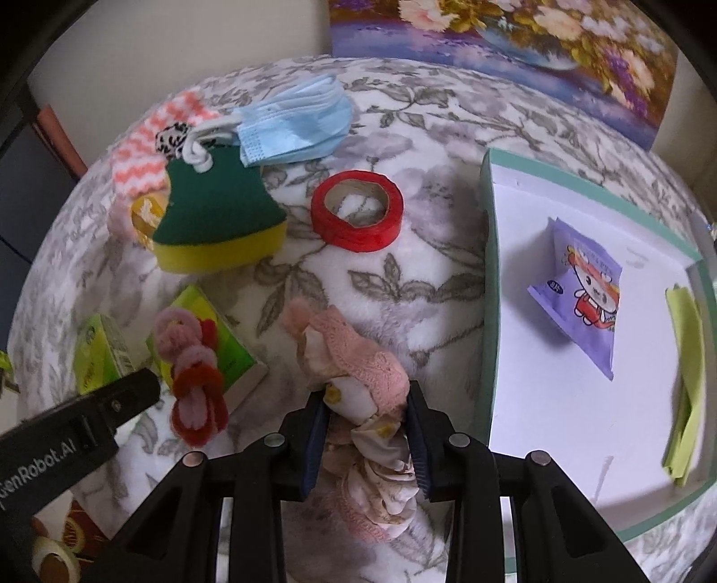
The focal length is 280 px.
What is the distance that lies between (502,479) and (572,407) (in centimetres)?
8.7

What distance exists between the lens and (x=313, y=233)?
16.1cm

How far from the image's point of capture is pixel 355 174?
15.8cm

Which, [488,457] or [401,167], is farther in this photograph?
[401,167]

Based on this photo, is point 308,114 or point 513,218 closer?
point 308,114

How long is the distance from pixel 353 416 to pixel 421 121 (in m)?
0.25

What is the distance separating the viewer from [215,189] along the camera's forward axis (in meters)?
0.13

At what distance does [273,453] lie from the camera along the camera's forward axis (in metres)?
0.07

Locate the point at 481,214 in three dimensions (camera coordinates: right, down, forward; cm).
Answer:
(7.7, -6.7, 16.0)

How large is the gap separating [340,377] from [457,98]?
0.969 feet

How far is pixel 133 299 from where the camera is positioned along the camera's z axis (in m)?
0.16

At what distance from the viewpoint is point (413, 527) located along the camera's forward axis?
10.0cm

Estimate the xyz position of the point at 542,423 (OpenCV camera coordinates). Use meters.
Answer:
(0.091, 0.055, 0.111)

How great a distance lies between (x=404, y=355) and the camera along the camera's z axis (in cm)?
13.2

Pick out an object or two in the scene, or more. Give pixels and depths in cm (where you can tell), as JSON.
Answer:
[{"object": "red tape roll", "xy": [356, 213], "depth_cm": 16.5}, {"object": "lime cloth", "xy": [686, 381]}, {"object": "white box", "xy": [489, 269]}, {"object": "purple packet", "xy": [578, 296], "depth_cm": 10.0}]

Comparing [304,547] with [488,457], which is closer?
[488,457]

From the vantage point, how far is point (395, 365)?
10.2 cm

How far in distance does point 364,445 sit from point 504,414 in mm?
71
